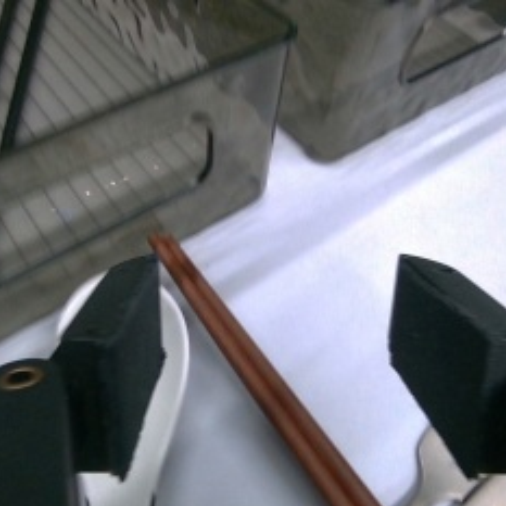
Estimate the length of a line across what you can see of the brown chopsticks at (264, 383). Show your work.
Real size ≈ 1.1 cm
Endpoints: (250, 394), (278, 373)
Size in pixels = sqrt((278 - 250)^2 + (394 - 373)^2) = 35 px
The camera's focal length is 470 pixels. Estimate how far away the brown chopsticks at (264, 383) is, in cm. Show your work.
Distance = focal length * real size / size in pixels = 470 * 1.1 / 35 = 14.8 cm
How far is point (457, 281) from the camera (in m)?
0.09
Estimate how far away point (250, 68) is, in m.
0.14
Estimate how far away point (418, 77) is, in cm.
20.9
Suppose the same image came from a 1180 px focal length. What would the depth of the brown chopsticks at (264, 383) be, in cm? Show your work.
Distance = focal length * real size / size in pixels = 1180 * 1.1 / 35 = 37.1 cm
